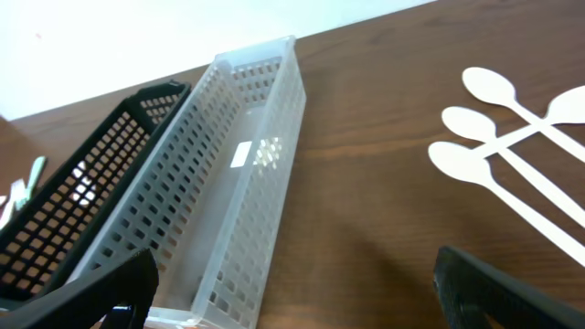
whats closer to the camera point <472, 164> or point <291, 69>
point <472, 164>

whats closer to the camera point <177, 72> or point <335, 111>
point <335, 111>

whats closer to the camera point <525, 245> or point <65, 222>
point <525, 245>

Give me the depth of point <548, 270>.
19.6 centimetres

